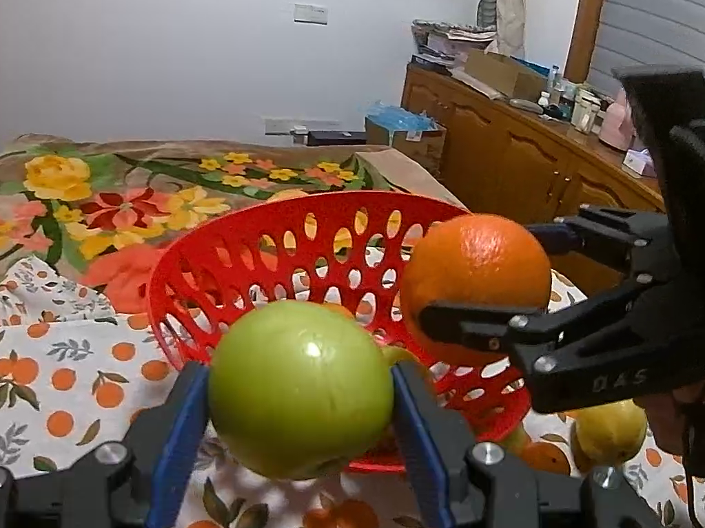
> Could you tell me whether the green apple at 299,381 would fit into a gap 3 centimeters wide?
no
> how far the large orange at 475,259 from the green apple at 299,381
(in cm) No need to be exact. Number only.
12
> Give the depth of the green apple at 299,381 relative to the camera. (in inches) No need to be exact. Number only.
4
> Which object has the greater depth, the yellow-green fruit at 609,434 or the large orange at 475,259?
yellow-green fruit
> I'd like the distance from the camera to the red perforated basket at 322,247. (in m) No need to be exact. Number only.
0.34
